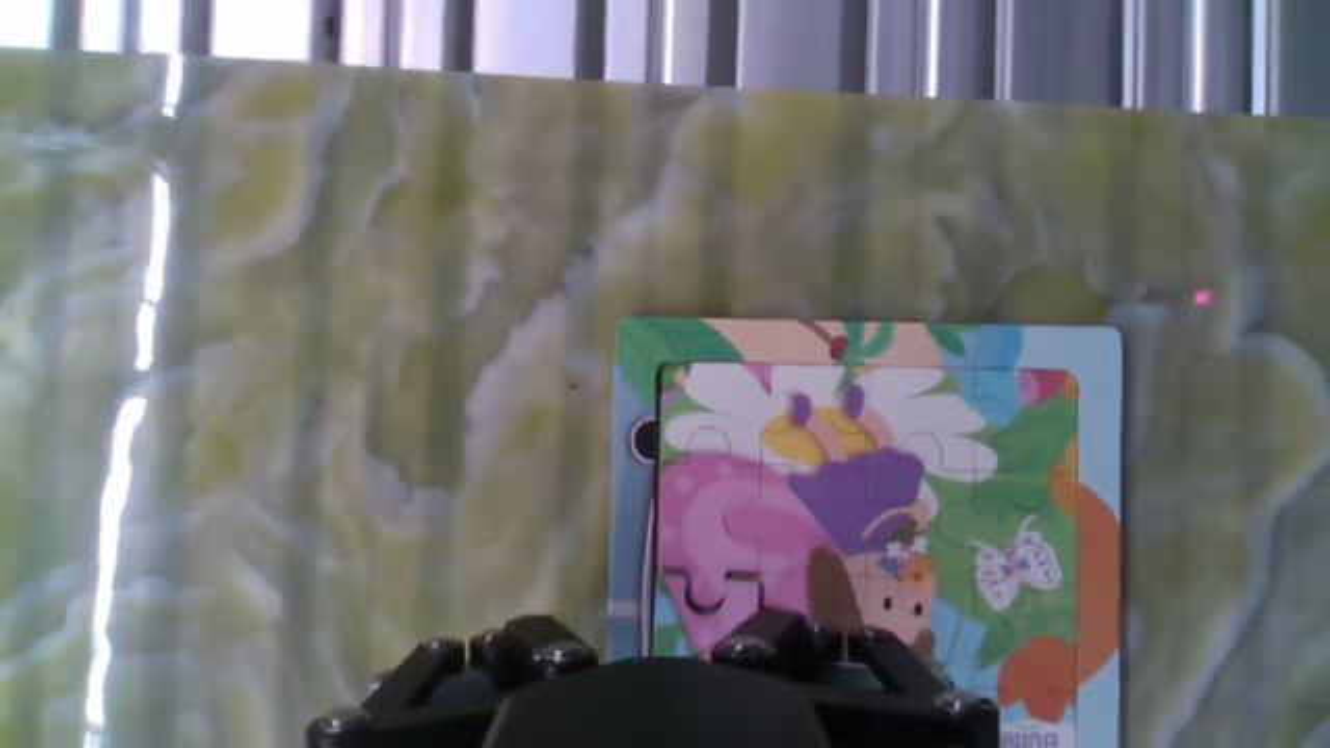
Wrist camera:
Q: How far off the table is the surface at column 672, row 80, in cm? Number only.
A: 0.0
